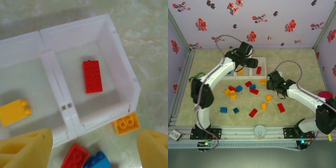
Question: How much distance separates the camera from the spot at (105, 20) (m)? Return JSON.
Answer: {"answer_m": 0.233}

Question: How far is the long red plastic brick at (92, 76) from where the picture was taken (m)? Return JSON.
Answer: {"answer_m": 0.268}

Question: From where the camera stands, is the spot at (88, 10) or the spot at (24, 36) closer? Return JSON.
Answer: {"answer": "spot at (24, 36)"}

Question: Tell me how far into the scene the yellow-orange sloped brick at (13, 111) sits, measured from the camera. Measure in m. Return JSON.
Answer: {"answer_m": 0.232}

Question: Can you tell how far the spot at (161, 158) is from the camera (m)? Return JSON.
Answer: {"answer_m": 0.060}

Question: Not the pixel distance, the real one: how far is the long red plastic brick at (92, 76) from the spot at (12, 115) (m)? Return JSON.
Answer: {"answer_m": 0.153}

